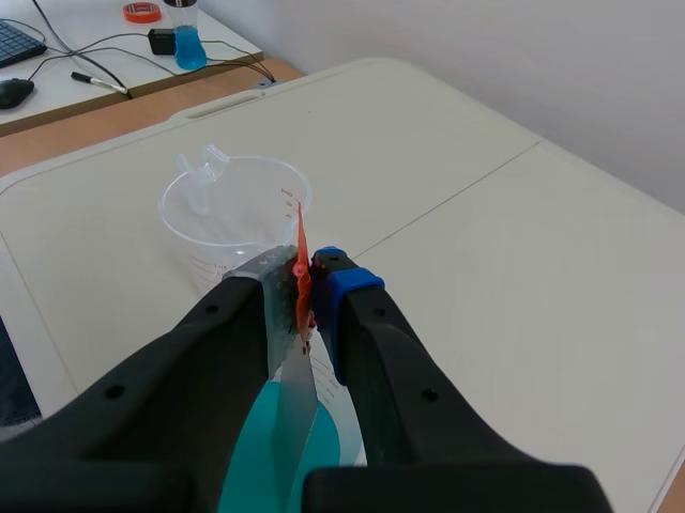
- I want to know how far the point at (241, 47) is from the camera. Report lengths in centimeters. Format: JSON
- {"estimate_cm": 104.9}
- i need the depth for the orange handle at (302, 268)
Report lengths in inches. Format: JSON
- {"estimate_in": 4.8}
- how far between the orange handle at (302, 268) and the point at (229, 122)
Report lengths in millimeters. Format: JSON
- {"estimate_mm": 400}
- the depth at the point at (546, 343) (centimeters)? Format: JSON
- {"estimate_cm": 32.2}
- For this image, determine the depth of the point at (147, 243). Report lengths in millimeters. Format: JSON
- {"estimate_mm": 350}
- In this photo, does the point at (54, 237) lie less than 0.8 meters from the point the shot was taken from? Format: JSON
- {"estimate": true}
